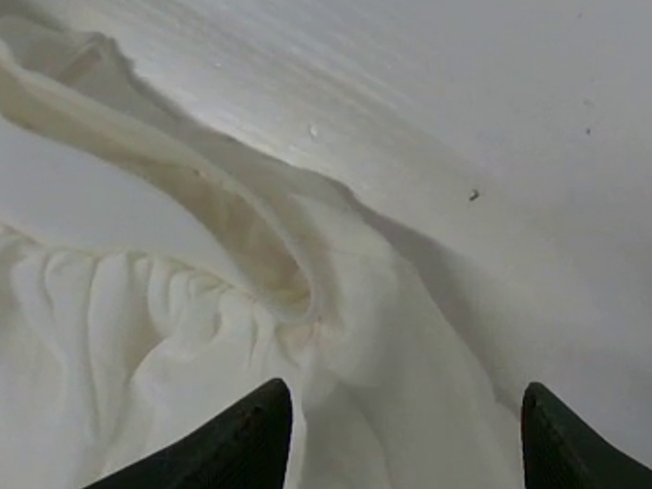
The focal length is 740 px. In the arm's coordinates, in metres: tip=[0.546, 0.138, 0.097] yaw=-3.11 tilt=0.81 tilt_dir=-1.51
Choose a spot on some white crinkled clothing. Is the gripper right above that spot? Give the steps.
White crinkled clothing: at (60, 276)
Going straight down, the gripper lands at: (418, 362)
Gap right in the picture ≈ -0.093 m
Gap up in the picture ≈ 0.024 m
Picture right, in the arm's axes = (cos(yaw), sin(yaw)) = (cos(-3.11), sin(-3.11)) = (-1.000, -0.032)
Picture up, in the arm's axes = (-sin(yaw), cos(yaw)) = (0.032, -1.000)
Move = gap right × picture right + gap up × picture up = -0.093 × (-1.000, -0.032) + 0.024 × (0.032, -1.000) = (0.094, -0.021) m
Target = tip + move = (0.546, 0.138) + (0.094, -0.021) = (0.640, 0.117) m
Distance to move = √(0.094² + (-0.021)²) = 0.096 m
Lined up (within 0.02 m)? 0.096 ≥ 0.02, so no
